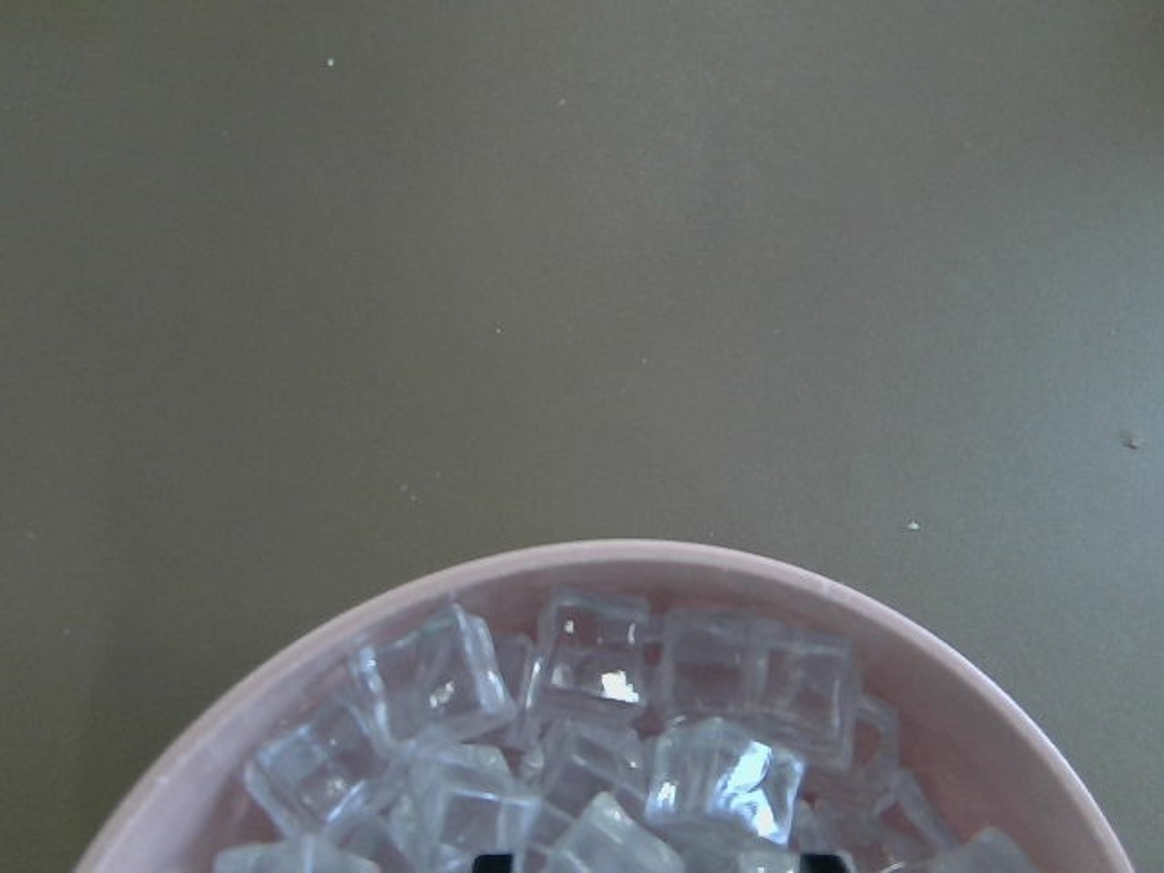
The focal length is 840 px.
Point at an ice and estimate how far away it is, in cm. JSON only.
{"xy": [717, 781], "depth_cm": 17.2}
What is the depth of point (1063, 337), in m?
0.275
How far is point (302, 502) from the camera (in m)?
0.239
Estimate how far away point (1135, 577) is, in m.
0.266
